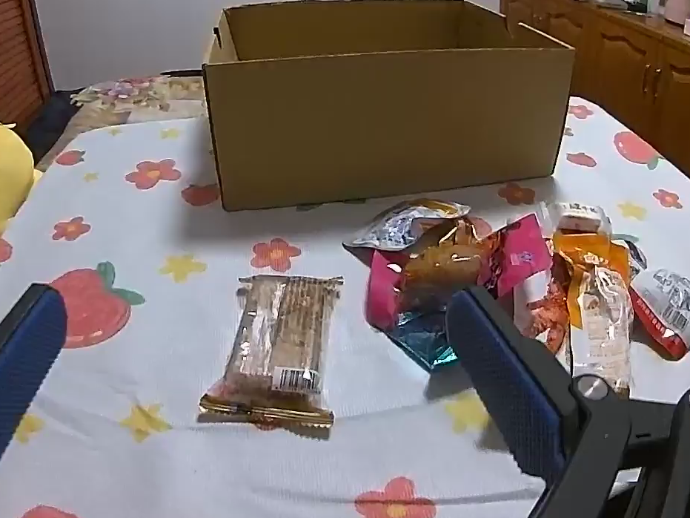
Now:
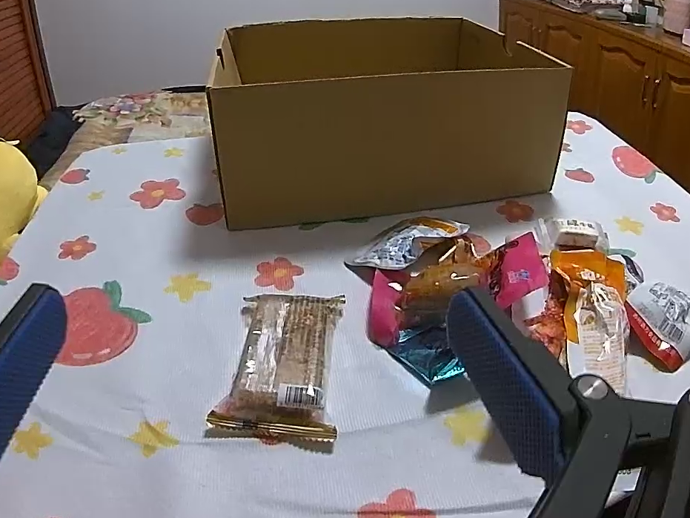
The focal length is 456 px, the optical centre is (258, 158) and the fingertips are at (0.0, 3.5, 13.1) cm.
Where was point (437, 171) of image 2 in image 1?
[437, 151]
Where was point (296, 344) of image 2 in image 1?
[292, 325]
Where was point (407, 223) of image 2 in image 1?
[407, 205]
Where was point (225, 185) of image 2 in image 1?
[221, 165]
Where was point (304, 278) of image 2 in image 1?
[301, 259]
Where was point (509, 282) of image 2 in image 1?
[511, 264]
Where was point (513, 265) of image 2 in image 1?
[515, 247]
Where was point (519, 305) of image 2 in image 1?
[521, 288]
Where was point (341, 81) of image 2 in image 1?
[339, 58]
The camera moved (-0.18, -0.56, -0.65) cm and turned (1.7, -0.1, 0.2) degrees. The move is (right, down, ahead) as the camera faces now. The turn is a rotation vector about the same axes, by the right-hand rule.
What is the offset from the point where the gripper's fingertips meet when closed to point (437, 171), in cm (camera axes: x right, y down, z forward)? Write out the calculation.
In image 1: (437, 151)
Lens distortion: small
Without the rotation = (437, 151) rotated by (-1.7, 0.1, -0.2) degrees = (438, 164)
Shift in y = 164 - 171 = -7 px, too small to triangulate
Depth by eye ≈ 34.8 cm
Right of the camera ≈ 14.4 cm
Down from the camera ≈ 1.1 cm
From the fingertips = (right, down, depth) - fingertips = (14.4, 1.1, 34.8) - (0.0, 3.5, 13.1) = (14.4, -2.4, 21.7) cm
Between the fingers? no
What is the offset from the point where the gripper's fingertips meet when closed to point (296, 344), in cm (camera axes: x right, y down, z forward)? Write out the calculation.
In image 1: (292, 325)
Lens distortion: small
Without the rotation = (292, 325) rotated by (-1.7, 0.1, -0.2) degrees = (294, 340)
Shift in y = 340 - 344 = -4 px, too small to triangulate
Depth by eye ≈ 23.1 cm
Right of the camera ≈ 2.0 cm
Down from the camera ≈ 10.0 cm
From the fingertips = (right, down, depth) - fingertips = (2.0, 10.0, 23.1) - (0.0, 3.5, 13.1) = (2.0, 6.5, 10.0) cm
Between the fingers? no
